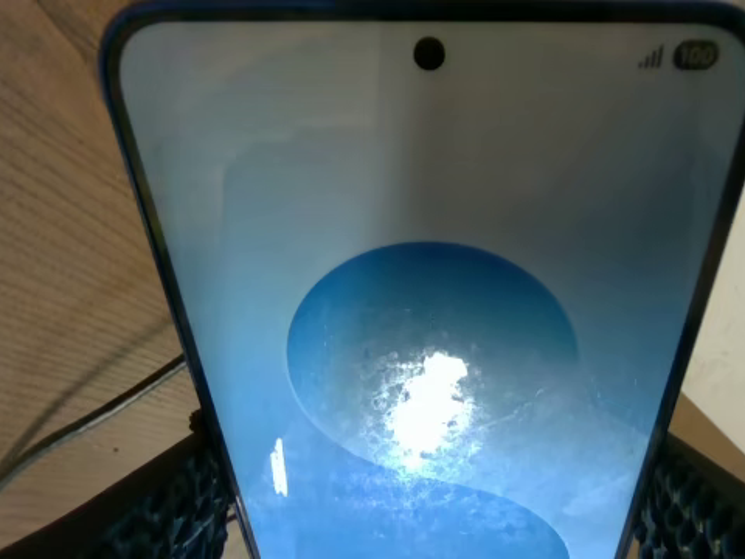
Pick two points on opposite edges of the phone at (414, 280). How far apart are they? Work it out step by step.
Actual size ≈ 8.1 cm
Endpoints: (162, 280), (711, 280)
Apparent size = 711 - 162 = 549 px
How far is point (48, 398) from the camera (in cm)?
18.2
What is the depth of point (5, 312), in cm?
14.7
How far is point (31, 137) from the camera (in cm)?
11.8
